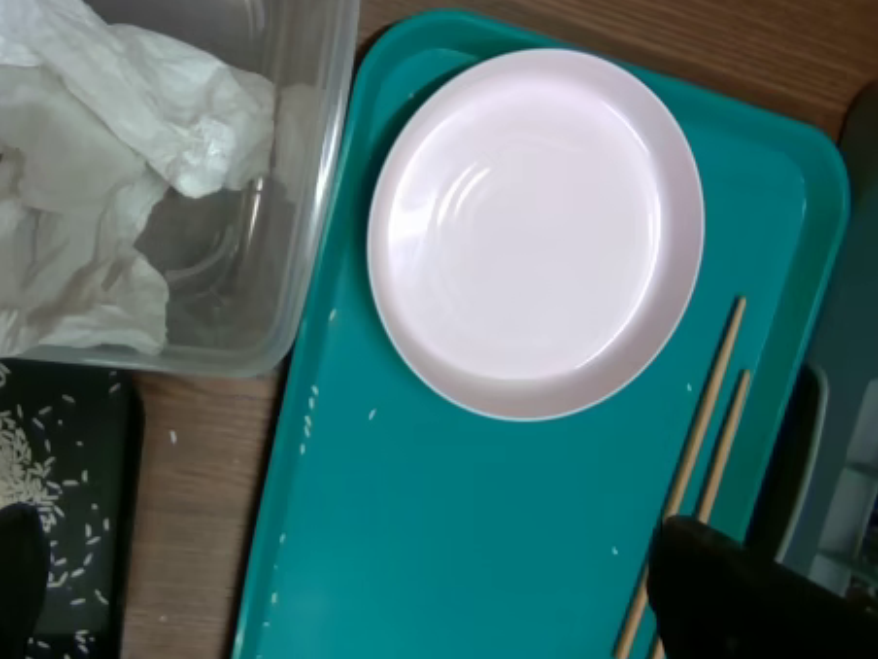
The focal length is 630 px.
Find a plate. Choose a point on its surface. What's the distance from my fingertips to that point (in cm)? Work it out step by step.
Where the fingertips would meet: pixel (345, 541), depth ≈ 9.5 cm
Plate: pixel (537, 224), depth ≈ 33.2 cm
Ahead = object depth - fingertip depth = 33.2 - 9.5 = 23.7 cm
Right of the fingertips ≈ 9.8 cm
Down from the fingertips ≈ -8.3 cm
Straight-line distance = sqrt(ahead^2 + right^2 + down^2) = sqrt(23.7^2 + 9.8^2 + (-8.3)^2) = 27.0 cm
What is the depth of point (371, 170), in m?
0.311
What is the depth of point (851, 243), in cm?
35.8
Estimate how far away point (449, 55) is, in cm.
30.8
